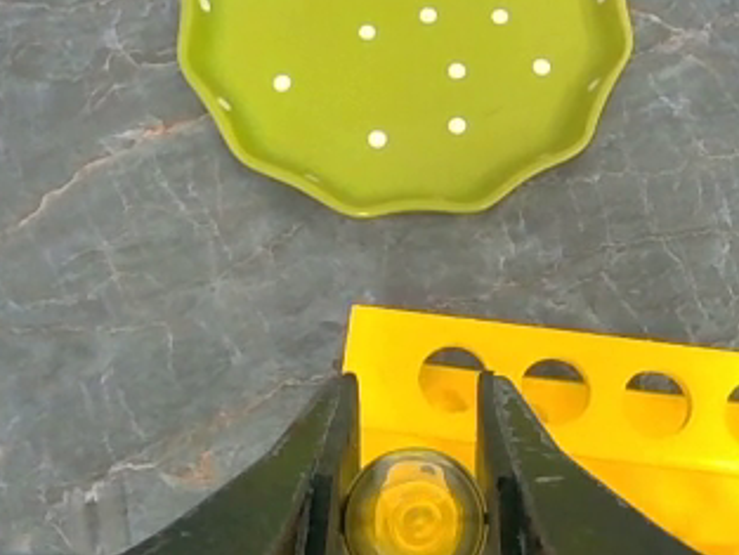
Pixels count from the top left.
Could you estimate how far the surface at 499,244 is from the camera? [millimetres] 392 millimetres
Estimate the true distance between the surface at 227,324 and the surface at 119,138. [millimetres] 98 millimetres
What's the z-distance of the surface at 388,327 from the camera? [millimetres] 297 millimetres
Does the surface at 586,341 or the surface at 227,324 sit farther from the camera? the surface at 227,324
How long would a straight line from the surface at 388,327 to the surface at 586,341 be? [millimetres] 63 millimetres
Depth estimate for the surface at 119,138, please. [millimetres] 412 millimetres
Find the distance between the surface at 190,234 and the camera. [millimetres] 399 millimetres
